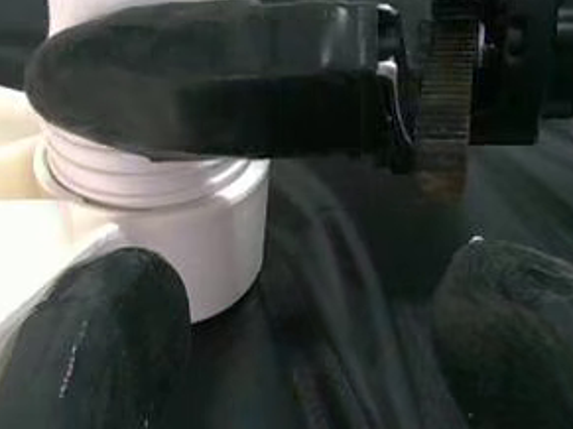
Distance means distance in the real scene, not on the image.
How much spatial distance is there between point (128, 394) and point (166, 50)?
0.259 ft

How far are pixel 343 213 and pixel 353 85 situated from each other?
8.7 cm

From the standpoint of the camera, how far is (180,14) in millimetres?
138

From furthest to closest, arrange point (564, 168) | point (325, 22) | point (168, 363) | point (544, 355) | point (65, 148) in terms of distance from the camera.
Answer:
point (564, 168)
point (65, 148)
point (325, 22)
point (168, 363)
point (544, 355)

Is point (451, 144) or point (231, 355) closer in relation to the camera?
point (451, 144)

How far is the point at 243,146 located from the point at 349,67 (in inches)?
0.95

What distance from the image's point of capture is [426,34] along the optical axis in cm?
13.9

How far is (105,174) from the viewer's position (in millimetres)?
160

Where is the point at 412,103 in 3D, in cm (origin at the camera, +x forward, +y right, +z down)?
(13.7, 2.1, -1.9)

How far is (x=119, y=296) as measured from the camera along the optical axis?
80mm

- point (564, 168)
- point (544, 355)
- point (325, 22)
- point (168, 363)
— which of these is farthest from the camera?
point (564, 168)

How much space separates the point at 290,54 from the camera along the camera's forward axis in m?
0.130

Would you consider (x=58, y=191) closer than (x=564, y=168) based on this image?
Yes

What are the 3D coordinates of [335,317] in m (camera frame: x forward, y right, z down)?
(0.180, 0.011, 0.023)

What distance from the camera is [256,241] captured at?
0.606ft

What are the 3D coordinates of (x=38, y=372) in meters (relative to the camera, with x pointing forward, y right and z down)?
(0.066, -0.021, 0.013)

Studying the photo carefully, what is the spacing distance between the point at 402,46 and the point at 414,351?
0.068 metres

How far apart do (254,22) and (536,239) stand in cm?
11.5

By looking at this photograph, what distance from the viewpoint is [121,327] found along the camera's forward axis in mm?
76

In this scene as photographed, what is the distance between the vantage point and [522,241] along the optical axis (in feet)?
0.702

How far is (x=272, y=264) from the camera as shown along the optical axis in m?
0.194

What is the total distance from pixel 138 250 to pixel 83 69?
0.198 ft

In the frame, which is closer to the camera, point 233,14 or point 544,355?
point 544,355
